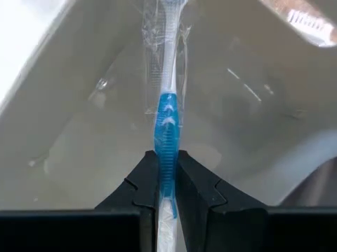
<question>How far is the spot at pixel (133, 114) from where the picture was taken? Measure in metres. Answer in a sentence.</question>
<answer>In camera coordinates, the spot at pixel (133, 114) has a depth of 0.172 m.</answer>
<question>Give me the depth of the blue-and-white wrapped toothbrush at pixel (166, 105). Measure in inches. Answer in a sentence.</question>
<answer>Measured from the camera, the blue-and-white wrapped toothbrush at pixel (166, 105) is 3.9 in away.</answer>
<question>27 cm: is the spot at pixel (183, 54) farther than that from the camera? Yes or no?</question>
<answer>no</answer>
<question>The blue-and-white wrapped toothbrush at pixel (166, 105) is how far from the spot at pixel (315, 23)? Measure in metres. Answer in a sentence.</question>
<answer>As the crow flies, the spot at pixel (315, 23) to the blue-and-white wrapped toothbrush at pixel (166, 105) is 0.131 m.</answer>
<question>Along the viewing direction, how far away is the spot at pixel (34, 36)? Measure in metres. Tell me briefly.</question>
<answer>The depth of the spot at pixel (34, 36) is 0.158 m.</answer>
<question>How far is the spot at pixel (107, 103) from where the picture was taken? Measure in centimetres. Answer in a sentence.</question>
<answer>In this image, the depth of the spot at pixel (107, 103) is roughly 17.0 cm.</answer>
